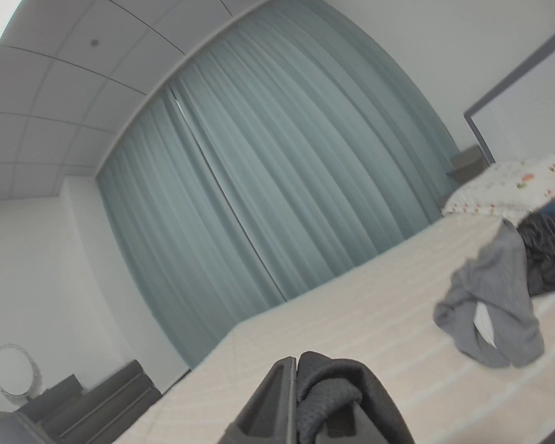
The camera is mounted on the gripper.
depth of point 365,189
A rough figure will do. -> about 132 centimetres
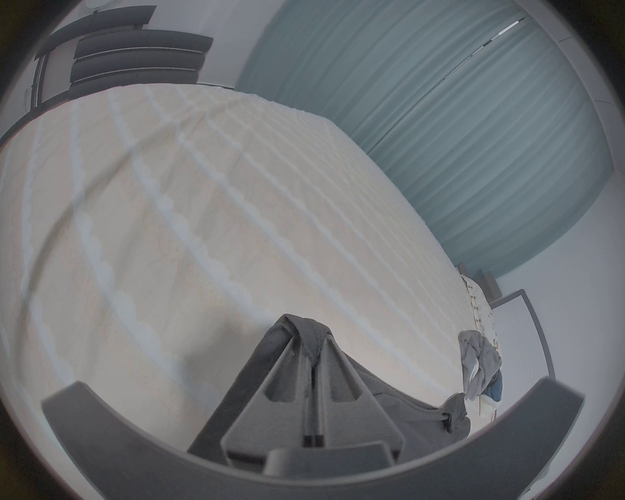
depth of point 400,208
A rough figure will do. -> about 69 centimetres
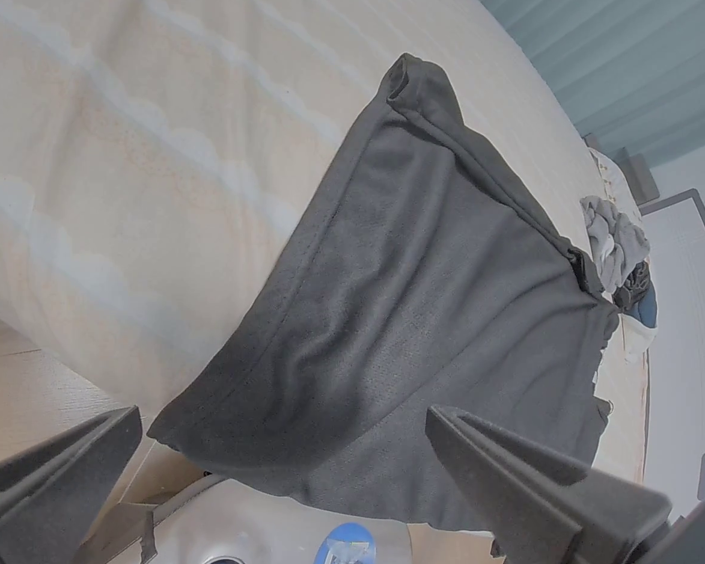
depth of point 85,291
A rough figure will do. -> about 9 centimetres
